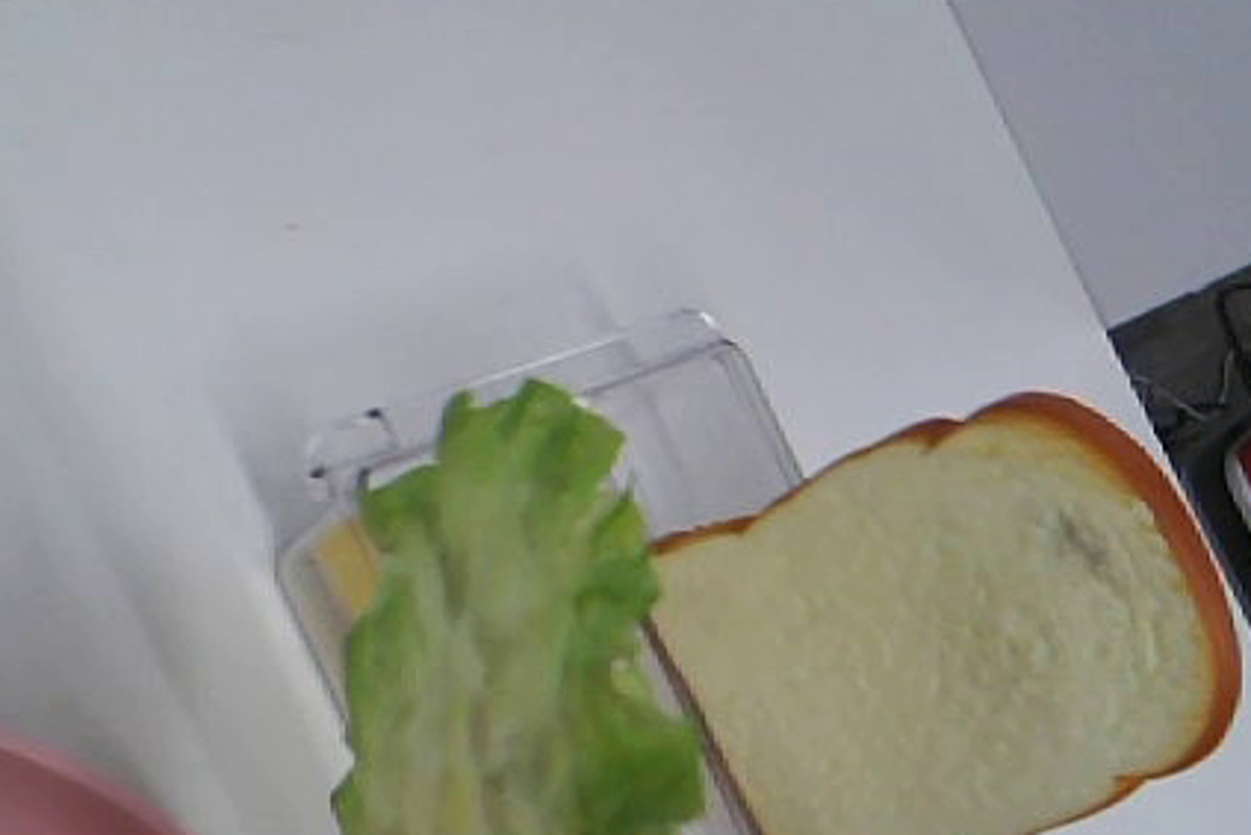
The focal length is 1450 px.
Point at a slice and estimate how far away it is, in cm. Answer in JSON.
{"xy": [972, 635], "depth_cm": 34.7}
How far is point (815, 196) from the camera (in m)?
0.520
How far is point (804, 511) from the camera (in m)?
0.364
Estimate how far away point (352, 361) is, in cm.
37.3
